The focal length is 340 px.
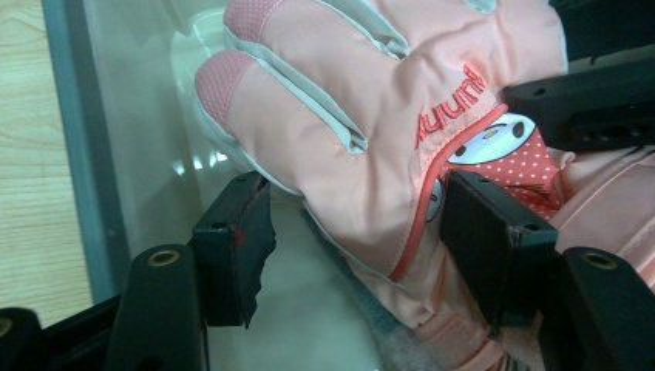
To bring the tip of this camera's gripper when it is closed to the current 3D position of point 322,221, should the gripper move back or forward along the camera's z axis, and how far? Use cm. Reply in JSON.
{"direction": "back", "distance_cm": 3.6}

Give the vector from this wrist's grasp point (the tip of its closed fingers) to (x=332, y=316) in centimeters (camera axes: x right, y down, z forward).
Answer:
(-0.7, 5.2, 4.0)

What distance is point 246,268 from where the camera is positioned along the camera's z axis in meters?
0.073

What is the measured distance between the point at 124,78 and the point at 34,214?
9.4 cm

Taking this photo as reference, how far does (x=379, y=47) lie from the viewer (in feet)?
0.268

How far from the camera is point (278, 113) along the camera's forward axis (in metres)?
0.078

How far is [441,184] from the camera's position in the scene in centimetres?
8.8

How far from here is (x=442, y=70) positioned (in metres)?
0.076

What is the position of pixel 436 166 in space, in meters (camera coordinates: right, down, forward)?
(0.025, -0.005, 0.078)

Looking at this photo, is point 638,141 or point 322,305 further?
point 322,305

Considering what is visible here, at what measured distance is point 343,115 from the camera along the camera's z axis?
0.256 ft

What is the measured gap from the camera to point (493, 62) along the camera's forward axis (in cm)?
9.0

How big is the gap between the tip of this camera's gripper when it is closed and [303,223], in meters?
0.053

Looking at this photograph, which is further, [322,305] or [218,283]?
[322,305]

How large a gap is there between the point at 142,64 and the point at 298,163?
9.8 centimetres

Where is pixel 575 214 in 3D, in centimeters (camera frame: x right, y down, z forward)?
(5.6, 0.6, 7.5)

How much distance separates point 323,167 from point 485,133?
0.162ft

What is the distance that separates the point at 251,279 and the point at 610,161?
3.80 inches

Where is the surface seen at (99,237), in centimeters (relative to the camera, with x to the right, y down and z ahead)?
(-5.0, 1.1, 7.3)

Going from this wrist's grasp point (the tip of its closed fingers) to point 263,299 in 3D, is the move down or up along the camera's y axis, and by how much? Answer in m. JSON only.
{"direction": "down", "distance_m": 0.044}

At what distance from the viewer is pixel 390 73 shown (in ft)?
0.256

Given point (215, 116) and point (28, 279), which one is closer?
point (215, 116)

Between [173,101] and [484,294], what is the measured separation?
0.501ft

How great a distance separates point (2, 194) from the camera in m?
0.153

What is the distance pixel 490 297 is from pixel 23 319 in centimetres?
8.6
